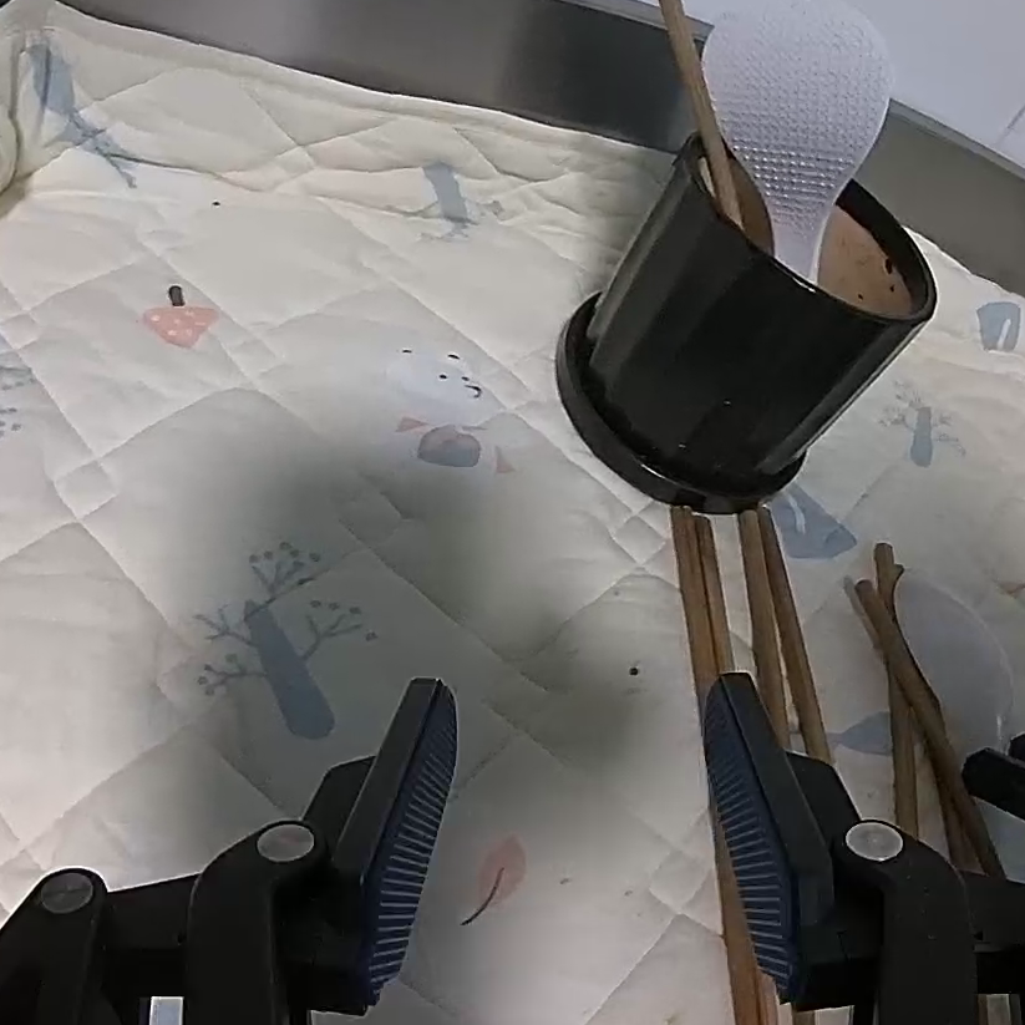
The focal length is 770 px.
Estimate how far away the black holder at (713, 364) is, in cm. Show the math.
Physical size ~ 9.4 cm
Edge pixels: (624, 255), (848, 403)
Size in the image = sqrt((848 - 624)**2 + (403 - 255)**2) = 268 px
Depth = focal length * physical size / size in the image = 770 * 9.4 / 268 = 27.0 cm
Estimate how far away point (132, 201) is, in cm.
27.4
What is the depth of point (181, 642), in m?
0.199
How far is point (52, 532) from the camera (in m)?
0.198
